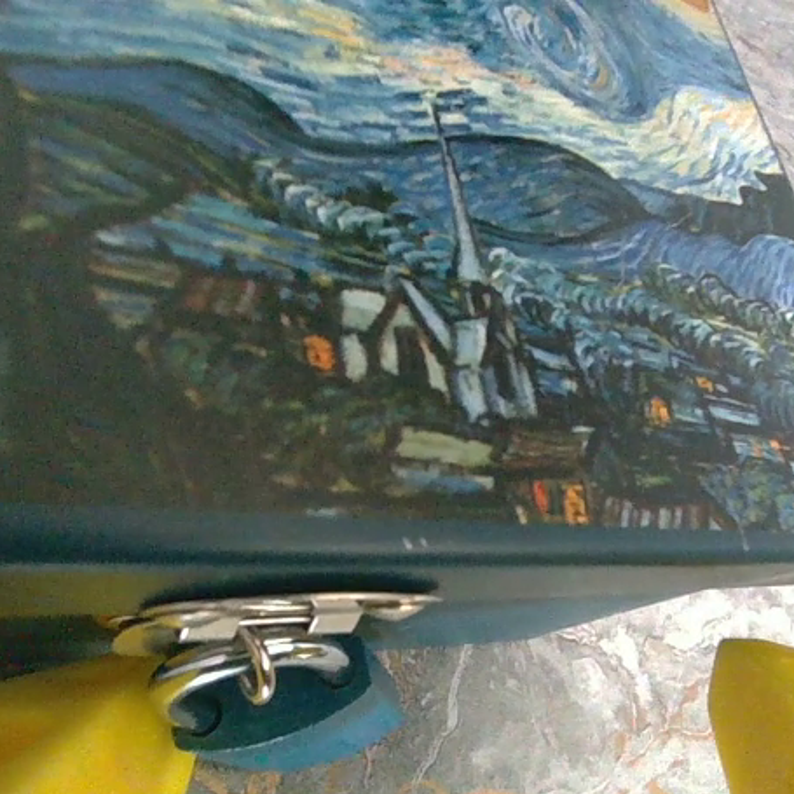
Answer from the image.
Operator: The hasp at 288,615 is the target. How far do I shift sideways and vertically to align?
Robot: 0.6 inches left and 1.0 inches up
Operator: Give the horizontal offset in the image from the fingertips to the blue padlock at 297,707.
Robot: 0.7 inches left
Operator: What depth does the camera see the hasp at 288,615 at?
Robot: 2.6 inches
